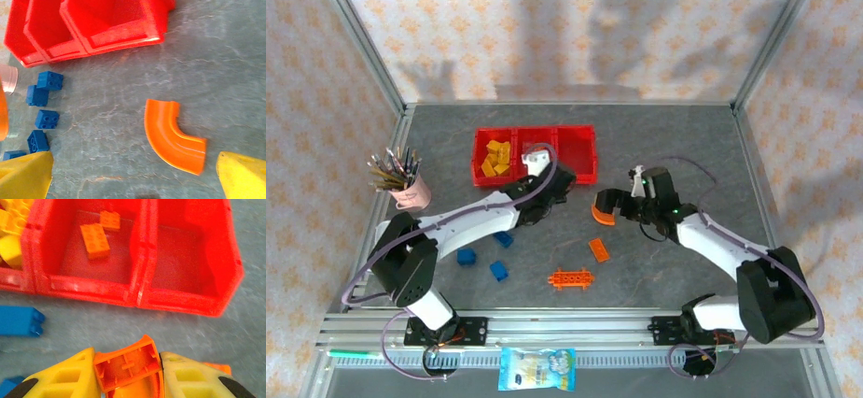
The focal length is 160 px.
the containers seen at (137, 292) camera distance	19.7 cm
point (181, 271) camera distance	27.2 cm
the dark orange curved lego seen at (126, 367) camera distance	8.0 cm
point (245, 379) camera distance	23.2 cm
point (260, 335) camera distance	26.0 cm
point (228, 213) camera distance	22.7 cm
